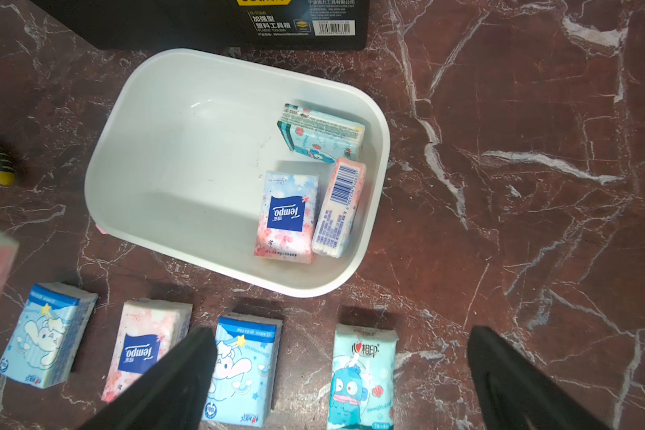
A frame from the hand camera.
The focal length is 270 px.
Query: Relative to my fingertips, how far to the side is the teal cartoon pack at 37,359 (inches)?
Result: I'd say 10.6in to the left.
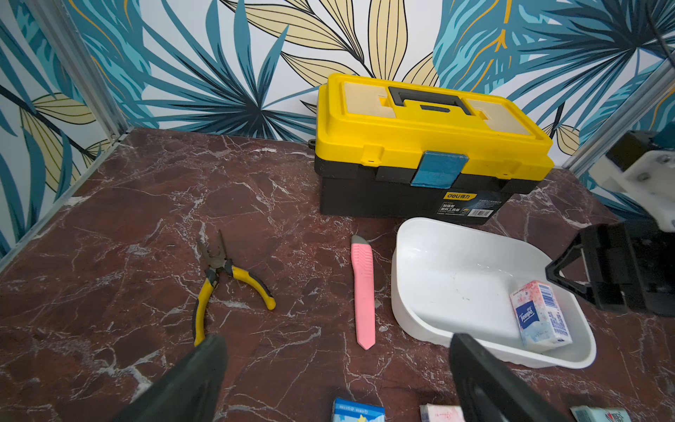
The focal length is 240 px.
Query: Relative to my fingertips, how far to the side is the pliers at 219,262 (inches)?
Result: I'd say 6.6in to the left.
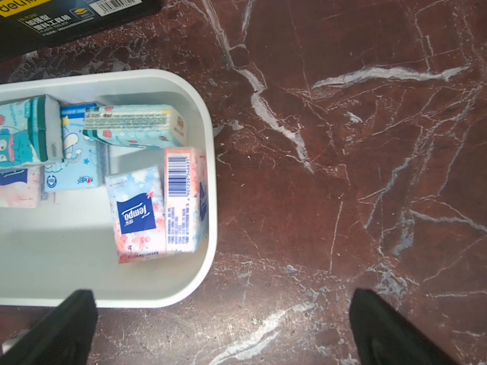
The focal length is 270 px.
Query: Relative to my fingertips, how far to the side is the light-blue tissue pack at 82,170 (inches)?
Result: I'd say 5.1in to the left.
